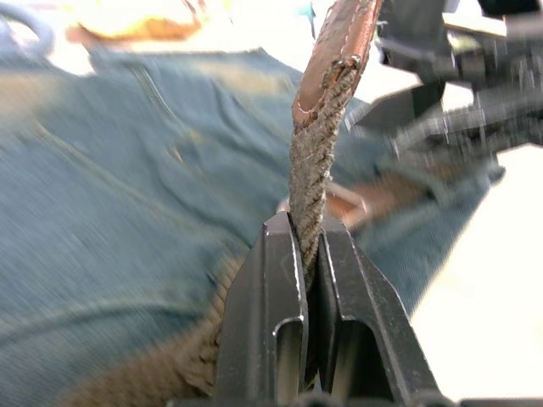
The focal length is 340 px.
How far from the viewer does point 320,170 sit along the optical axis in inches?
2.80

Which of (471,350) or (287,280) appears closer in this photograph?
(287,280)

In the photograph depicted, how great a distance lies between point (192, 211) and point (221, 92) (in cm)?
18.8

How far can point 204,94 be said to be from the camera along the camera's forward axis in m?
0.33

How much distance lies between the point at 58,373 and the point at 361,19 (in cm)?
14.8

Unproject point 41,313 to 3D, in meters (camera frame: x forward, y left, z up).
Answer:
(0.138, 0.096, -0.045)

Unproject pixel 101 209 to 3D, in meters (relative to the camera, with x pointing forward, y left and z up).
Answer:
(0.192, 0.098, -0.003)

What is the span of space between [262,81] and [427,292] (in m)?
0.31

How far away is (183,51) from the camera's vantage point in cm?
44.4

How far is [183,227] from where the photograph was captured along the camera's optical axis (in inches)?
7.43

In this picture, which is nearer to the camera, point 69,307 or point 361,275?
point 361,275

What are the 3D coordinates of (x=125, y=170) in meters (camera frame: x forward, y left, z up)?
(0.221, 0.097, 0.022)

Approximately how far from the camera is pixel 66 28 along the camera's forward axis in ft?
1.44

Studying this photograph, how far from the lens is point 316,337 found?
2.71 inches

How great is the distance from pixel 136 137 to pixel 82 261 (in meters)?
0.12

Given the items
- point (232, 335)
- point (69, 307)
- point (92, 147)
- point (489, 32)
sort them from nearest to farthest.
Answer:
point (232, 335)
point (69, 307)
point (489, 32)
point (92, 147)

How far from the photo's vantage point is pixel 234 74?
40.4 centimetres

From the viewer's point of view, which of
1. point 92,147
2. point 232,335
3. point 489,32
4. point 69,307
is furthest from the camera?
point 92,147

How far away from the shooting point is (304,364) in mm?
62

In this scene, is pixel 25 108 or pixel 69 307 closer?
pixel 69 307

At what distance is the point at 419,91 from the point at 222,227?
6.18 inches

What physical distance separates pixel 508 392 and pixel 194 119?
0.27 meters

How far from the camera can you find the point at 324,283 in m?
0.07
